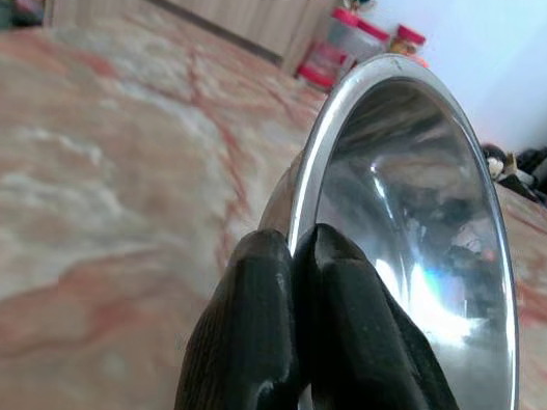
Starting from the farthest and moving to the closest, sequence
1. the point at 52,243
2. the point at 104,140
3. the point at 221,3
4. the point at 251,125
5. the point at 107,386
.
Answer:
the point at 221,3
the point at 251,125
the point at 104,140
the point at 52,243
the point at 107,386

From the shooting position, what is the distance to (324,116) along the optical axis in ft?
0.350

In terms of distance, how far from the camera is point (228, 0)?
2.944ft

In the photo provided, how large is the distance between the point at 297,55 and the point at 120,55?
578 millimetres

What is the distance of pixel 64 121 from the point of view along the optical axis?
0.353 meters

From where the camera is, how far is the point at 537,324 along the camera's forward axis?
0.434 metres

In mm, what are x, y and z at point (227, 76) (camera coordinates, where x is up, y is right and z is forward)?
(195, -70, 639)

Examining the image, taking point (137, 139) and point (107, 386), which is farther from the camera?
point (137, 139)

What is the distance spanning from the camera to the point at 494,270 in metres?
0.211

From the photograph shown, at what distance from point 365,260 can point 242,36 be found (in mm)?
927

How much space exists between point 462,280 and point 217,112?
0.370 metres

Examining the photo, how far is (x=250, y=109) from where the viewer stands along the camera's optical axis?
56.5cm

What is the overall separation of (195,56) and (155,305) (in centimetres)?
49.9

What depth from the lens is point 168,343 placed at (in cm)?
22.6

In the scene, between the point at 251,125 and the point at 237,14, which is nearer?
the point at 251,125

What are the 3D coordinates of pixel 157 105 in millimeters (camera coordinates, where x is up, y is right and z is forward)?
(108, -127, 454)

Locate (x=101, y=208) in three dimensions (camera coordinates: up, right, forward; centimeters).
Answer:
(-0.2, -12.0, 28.8)

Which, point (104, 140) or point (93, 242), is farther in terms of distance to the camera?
point (104, 140)

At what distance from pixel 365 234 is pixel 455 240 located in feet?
0.176

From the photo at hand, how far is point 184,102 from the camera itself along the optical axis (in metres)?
0.492

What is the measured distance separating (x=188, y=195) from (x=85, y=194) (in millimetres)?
81

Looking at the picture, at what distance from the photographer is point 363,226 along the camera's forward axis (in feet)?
0.626

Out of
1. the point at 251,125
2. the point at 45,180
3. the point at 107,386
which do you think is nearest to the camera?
the point at 107,386
